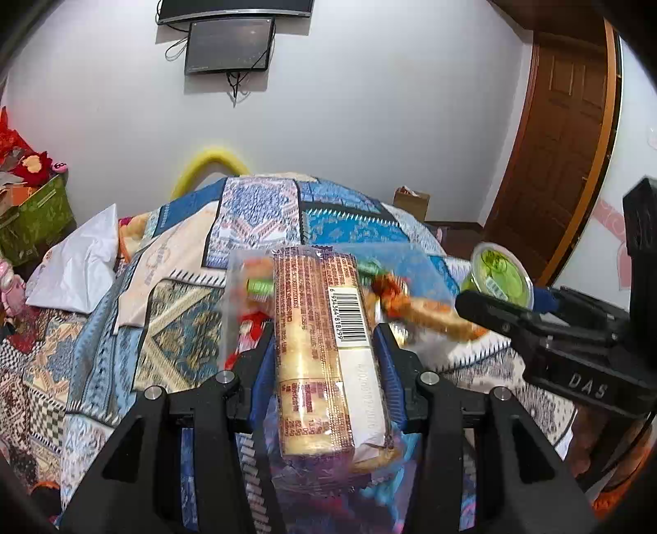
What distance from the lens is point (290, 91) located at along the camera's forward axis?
1016 millimetres

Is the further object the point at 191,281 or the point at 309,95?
the point at 309,95

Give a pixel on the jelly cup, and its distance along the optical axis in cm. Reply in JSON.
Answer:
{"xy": [499, 275], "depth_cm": 13.5}

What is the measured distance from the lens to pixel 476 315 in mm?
123

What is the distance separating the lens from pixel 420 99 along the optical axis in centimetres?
119.0

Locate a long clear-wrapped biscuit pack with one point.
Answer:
[324,341]

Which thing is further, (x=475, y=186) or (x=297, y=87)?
(x=475, y=186)

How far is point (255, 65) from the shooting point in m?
0.82

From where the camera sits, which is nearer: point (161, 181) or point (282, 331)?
point (282, 331)

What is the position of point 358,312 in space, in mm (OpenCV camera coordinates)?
(13, 21, 112)

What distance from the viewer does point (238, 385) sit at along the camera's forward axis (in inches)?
2.92

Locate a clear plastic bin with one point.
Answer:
(230, 296)

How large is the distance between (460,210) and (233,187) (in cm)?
190.4

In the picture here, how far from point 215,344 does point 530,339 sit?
30.1 cm

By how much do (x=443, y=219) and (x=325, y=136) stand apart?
47.21 inches

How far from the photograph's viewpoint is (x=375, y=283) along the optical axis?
11.81 inches

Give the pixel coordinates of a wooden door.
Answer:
[566,144]

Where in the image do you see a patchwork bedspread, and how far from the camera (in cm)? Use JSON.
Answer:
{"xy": [341, 214], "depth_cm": 51.5}

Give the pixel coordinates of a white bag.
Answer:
(78, 263)

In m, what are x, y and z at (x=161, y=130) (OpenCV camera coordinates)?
(-0.831, -0.667, 0.915)

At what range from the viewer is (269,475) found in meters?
0.16

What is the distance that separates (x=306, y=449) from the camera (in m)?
0.07

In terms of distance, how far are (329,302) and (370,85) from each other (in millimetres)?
1397
